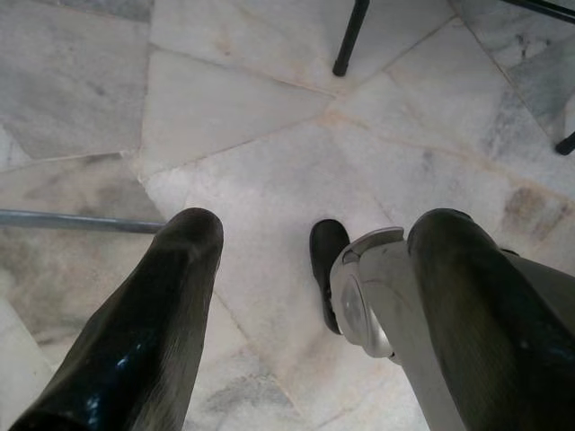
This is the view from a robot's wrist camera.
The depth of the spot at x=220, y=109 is 24 inches.
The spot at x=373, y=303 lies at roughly 9 inches from the camera.
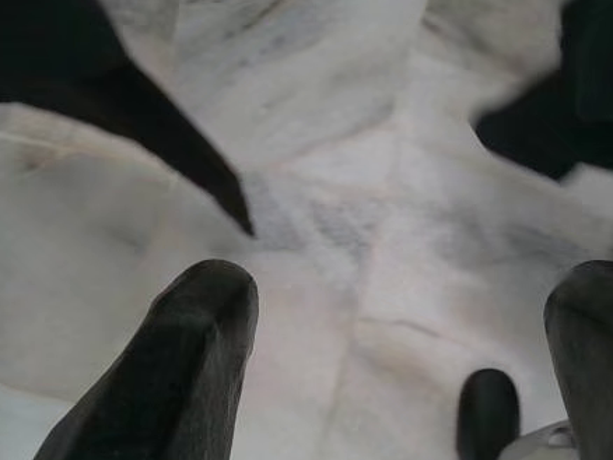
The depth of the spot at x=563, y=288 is 4 inches.
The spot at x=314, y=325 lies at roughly 25 inches from the camera.
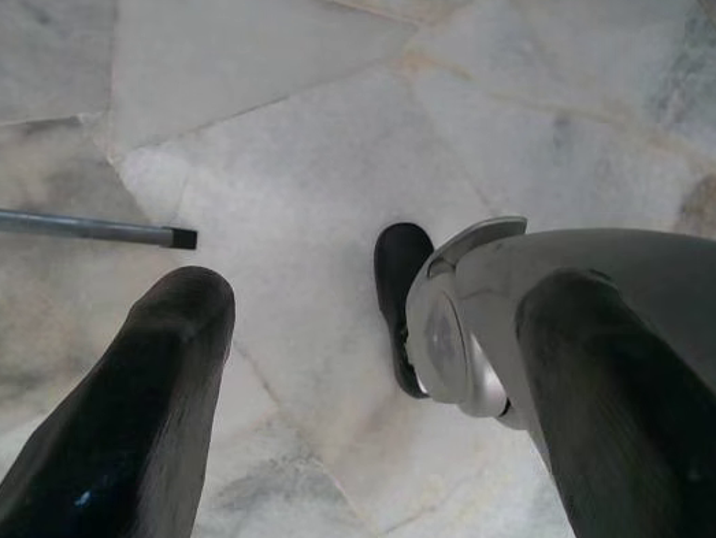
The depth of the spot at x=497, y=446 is 24 inches.
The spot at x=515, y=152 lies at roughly 24 inches from the camera.
